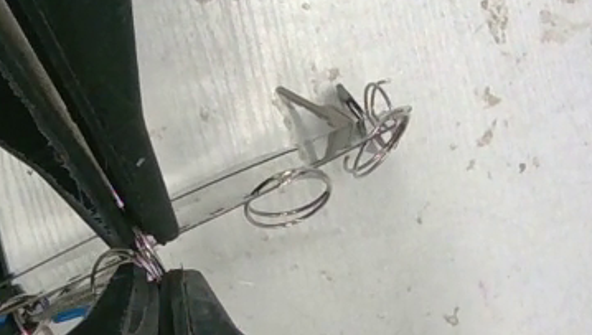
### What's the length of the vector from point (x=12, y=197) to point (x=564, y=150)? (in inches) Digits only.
9.3

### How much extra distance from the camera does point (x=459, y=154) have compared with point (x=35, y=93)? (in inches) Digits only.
8.1

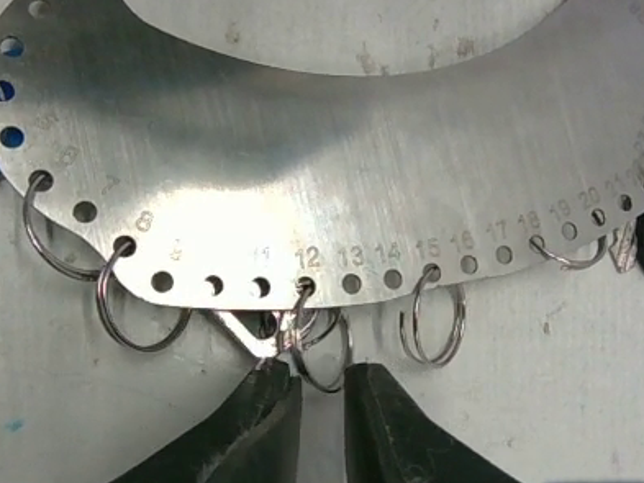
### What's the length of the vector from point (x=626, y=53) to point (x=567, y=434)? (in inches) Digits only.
3.9

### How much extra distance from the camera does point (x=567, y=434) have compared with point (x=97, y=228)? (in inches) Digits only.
1.3

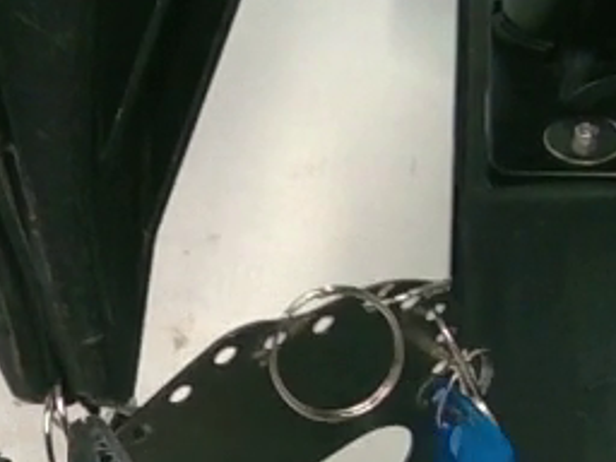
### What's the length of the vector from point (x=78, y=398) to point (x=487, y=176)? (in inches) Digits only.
12.5

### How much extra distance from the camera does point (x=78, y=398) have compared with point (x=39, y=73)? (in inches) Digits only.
1.2

